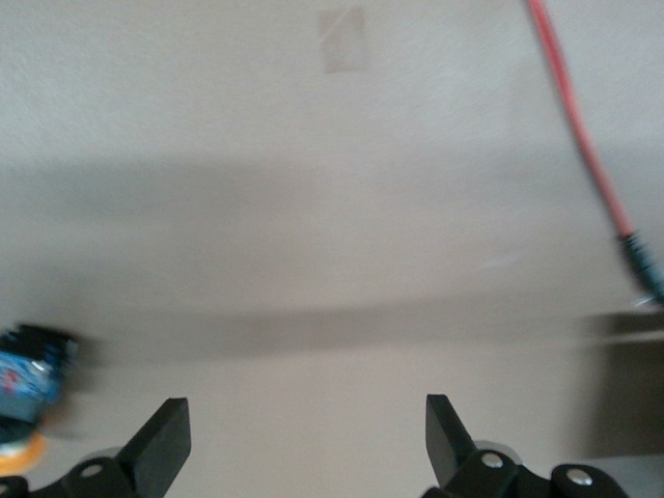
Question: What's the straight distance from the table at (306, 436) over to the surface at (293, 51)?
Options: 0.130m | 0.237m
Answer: 0.237m

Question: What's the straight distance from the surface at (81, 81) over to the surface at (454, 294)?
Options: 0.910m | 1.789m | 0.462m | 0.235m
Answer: 0.235m

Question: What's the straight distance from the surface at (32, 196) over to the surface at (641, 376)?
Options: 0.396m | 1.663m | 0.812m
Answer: 0.396m

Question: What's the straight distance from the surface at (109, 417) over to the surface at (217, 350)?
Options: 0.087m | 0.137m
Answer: 0.087m

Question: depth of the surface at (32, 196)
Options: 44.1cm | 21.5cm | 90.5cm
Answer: 21.5cm

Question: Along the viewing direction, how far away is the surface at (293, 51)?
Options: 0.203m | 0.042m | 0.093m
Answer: 0.203m

